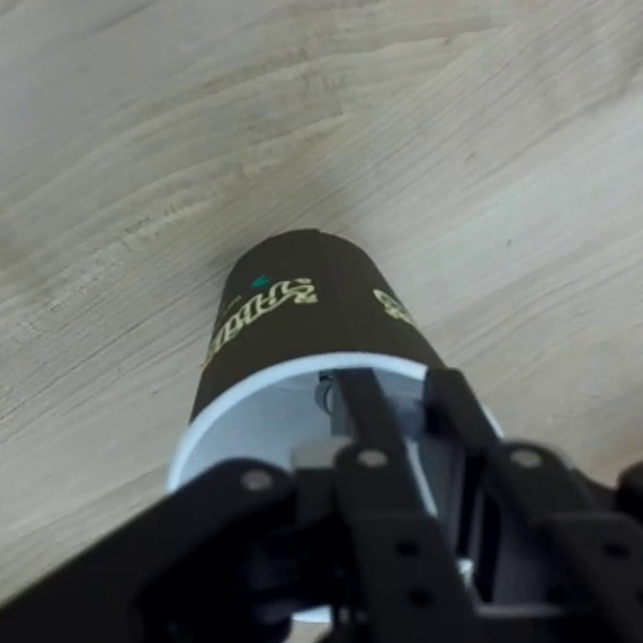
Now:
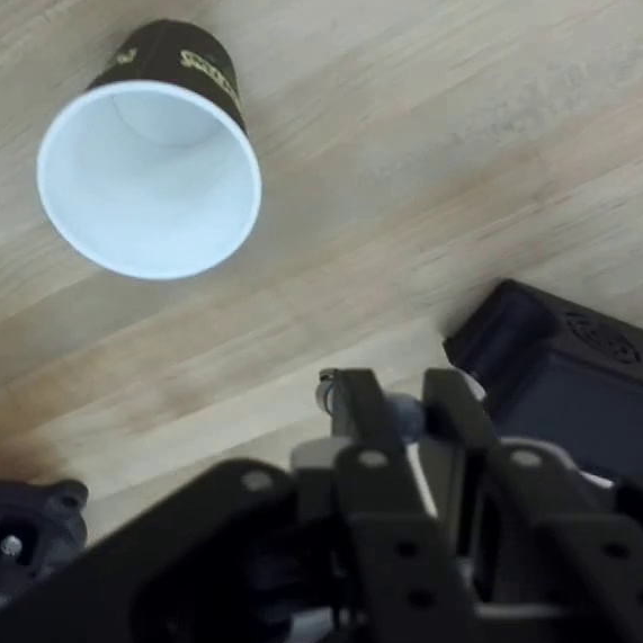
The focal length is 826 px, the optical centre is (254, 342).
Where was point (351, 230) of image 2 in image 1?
hidden
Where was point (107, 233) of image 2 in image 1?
hidden
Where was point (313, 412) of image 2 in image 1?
out of view
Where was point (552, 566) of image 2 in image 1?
on the gripper
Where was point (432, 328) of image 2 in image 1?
hidden
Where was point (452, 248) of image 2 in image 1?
hidden
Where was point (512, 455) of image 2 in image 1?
on the gripper
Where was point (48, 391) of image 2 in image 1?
out of view
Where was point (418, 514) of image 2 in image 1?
on the gripper
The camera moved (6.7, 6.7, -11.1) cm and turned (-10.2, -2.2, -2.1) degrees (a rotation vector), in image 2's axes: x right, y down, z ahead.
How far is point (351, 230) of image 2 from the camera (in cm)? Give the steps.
Match in image 1: hidden, so can't triangulate
Depth ≈ 46.6 cm
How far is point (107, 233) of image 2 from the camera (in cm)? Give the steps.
Match in image 1: hidden, so can't triangulate
Depth ≈ 34.7 cm
